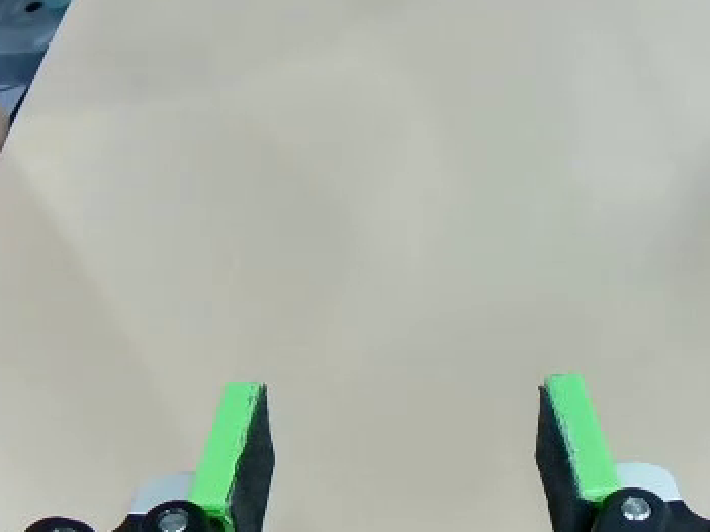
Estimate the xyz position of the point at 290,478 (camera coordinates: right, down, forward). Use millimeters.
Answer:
(-29, 94, 317)

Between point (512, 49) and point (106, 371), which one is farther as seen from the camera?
point (512, 49)

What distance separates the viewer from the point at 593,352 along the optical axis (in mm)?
336

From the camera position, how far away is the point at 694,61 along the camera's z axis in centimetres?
43.3

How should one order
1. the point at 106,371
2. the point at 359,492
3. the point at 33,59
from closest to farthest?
the point at 359,492 → the point at 106,371 → the point at 33,59

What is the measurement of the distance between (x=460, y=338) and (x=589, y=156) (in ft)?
0.447

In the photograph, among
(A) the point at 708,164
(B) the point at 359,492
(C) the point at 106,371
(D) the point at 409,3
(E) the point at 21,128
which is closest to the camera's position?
(B) the point at 359,492

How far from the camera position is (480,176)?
15.51 inches

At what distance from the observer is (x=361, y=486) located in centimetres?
31.2

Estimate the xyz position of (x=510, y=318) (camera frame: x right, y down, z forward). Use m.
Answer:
(0.075, 0.026, 0.349)

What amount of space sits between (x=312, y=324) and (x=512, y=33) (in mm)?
239

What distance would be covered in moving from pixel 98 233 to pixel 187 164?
0.213ft

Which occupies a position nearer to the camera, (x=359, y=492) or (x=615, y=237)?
(x=359, y=492)

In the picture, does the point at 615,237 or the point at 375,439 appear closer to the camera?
the point at 375,439

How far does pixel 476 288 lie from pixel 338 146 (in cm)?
11.7

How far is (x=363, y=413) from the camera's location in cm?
33.0

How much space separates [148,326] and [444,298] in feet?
0.487

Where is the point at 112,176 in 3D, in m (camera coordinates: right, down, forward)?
(-0.143, -0.051, 0.414)

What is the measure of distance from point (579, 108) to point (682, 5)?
143mm

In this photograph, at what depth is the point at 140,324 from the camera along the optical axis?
0.361 meters

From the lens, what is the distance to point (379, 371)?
34.1cm

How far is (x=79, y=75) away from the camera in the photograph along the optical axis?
0.465m

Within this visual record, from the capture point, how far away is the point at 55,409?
13.38 inches
